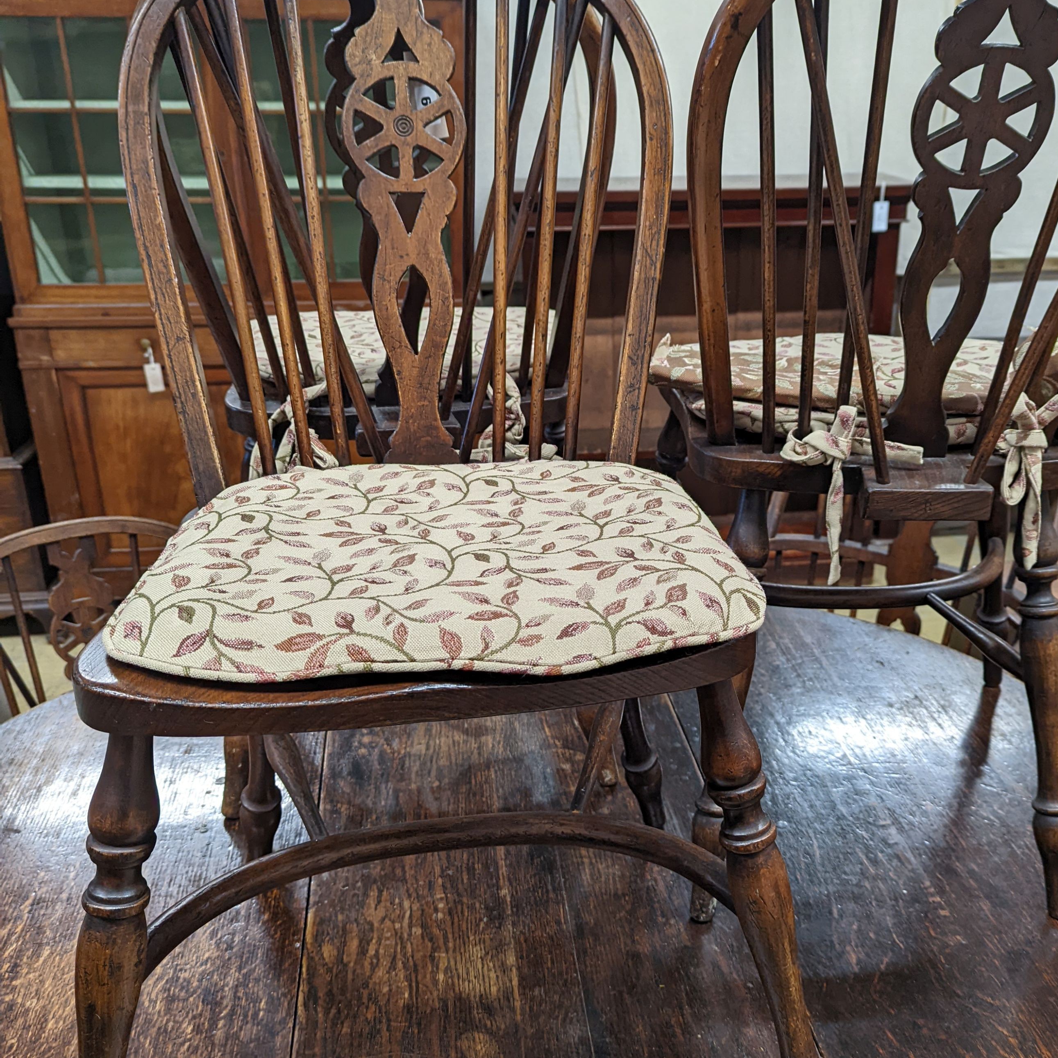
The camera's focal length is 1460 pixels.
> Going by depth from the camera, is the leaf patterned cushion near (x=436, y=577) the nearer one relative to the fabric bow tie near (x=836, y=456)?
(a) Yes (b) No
a
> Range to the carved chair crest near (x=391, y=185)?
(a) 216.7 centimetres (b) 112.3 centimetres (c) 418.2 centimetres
b
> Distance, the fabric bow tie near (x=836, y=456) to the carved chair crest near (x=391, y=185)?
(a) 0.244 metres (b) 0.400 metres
b
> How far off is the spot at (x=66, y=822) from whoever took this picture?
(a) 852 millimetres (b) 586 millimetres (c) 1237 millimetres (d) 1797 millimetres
c
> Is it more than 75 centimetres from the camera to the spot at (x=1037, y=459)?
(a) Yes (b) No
a
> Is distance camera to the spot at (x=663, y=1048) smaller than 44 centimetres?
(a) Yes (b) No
b
